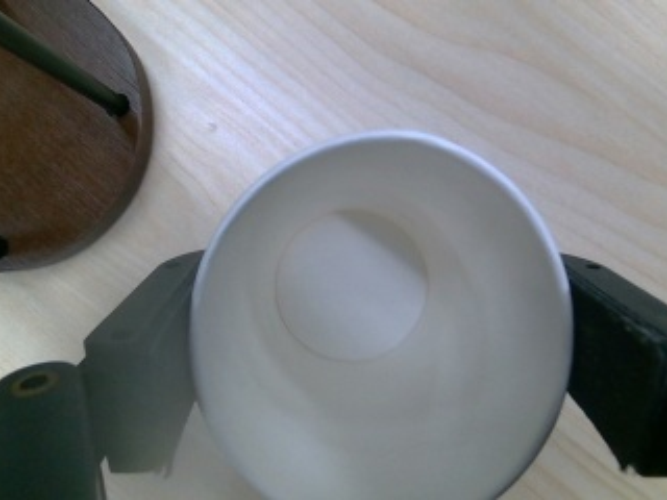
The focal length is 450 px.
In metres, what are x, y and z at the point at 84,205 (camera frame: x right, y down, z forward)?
(-0.085, -0.015, 0.154)

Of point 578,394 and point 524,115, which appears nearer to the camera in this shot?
point 578,394

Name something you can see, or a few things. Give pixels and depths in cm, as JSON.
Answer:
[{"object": "single paper cup", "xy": [384, 334], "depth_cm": 15.0}]

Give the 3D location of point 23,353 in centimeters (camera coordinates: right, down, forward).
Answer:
(-11.3, 3.8, 16.4)

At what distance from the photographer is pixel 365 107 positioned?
0.164 meters

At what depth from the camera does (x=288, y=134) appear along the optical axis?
0.164 metres

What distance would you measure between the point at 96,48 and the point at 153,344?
0.436 feet

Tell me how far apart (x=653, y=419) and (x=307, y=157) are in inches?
2.62

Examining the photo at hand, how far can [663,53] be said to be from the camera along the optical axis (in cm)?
16.2

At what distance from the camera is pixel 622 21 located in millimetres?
163

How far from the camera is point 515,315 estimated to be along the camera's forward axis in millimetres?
91

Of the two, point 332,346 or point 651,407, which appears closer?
point 651,407

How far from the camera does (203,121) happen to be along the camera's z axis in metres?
0.165

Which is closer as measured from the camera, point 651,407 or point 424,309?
point 651,407

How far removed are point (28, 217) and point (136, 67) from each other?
0.208ft

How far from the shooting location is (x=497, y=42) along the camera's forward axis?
0.536 feet

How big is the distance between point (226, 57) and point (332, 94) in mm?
41

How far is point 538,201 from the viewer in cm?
16.2
